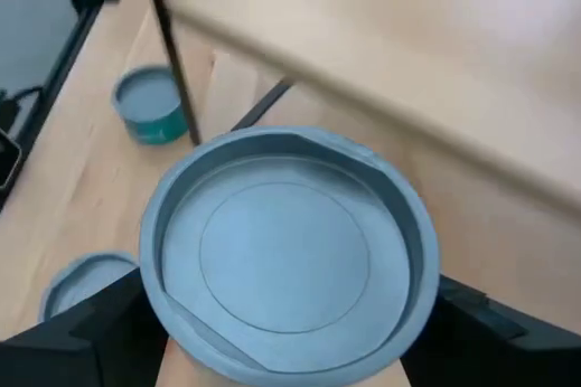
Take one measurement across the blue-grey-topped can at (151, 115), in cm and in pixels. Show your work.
Actual span ≈ 6.9 cm
Edges: (136, 69), (161, 143)
Span in the image = √((161 − 136)² + (143 − 69)²) = 78 px
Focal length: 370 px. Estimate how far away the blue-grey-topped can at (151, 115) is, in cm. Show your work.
Distance from the camera = focal length × actual span / span in the image = 370 × 6.9 / 78 = 32.7 cm
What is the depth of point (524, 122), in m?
0.129
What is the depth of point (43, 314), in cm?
19.5
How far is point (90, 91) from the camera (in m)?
0.356
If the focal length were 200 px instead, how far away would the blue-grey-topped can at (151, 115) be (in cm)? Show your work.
Distance from the camera = focal length × actual span / span in the image = 200 × 6.9 / 78 = 17.7 cm
